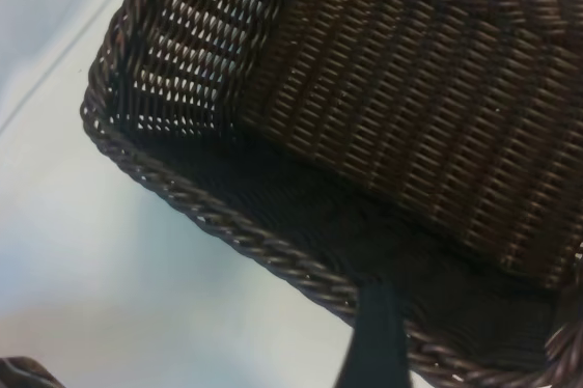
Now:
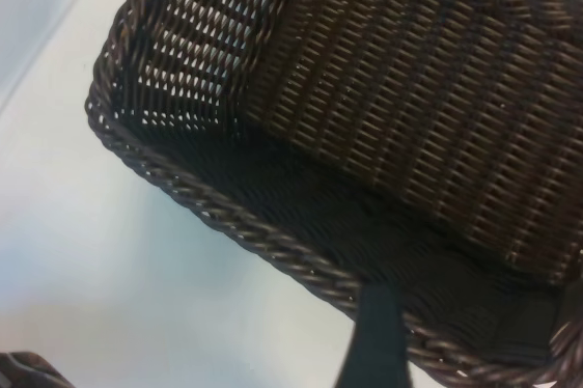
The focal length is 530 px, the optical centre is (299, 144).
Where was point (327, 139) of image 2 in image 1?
[323, 143]
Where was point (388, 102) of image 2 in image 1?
[384, 106]
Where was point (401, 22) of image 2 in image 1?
[397, 27]
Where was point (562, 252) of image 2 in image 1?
[558, 256]
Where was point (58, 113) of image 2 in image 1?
[54, 117]
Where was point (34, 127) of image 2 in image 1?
[30, 131]
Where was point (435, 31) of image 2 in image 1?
[430, 36]
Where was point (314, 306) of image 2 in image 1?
[310, 311]
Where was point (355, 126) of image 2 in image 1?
[350, 130]
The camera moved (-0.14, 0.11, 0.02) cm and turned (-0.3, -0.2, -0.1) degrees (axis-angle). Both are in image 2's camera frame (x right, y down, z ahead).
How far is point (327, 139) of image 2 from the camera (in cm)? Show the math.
Match in image 1: (323, 143)
Lens distortion: small
Corrected for the turn = (323, 143) rotated by (0.3, 0.2, 0.1) degrees = (325, 140)
Shift in x = 325 - 327 = -2 px, too small to triangulate
Depth ≈ 32.6 cm
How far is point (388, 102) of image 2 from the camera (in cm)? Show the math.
Match in image 1: (384, 106)
Lens distortion: small
Corrected for the turn = (384, 106) rotated by (0.3, 0.2, 0.1) degrees = (386, 103)
Shift in x = 386 - 388 = -2 px, too small to triangulate
Depth ≈ 31.7 cm
